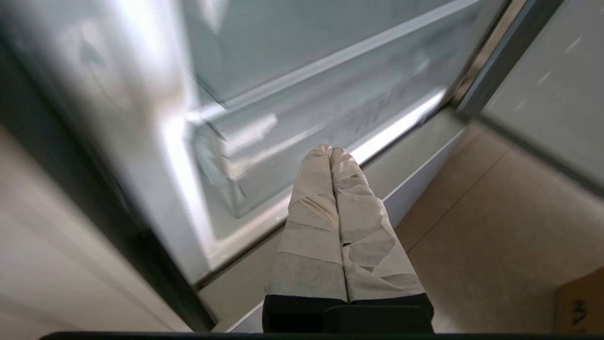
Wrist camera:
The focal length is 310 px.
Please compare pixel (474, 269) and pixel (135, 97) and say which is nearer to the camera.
Pixel (135, 97) is closer to the camera.
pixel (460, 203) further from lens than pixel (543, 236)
Yes.
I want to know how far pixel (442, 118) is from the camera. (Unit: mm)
Approximately 593 mm.
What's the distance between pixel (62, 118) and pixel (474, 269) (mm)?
Around 1446 mm.
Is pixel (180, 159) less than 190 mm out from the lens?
No.
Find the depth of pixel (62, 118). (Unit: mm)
Roughly 161 mm from the viewpoint.
